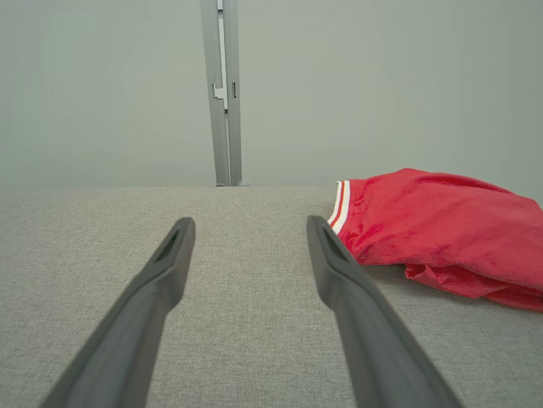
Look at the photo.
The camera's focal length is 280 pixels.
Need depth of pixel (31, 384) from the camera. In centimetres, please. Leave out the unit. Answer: 17.7
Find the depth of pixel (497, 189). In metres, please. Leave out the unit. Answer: 0.328
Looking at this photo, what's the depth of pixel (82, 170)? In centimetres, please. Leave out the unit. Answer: 74.4
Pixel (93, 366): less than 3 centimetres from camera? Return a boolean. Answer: False
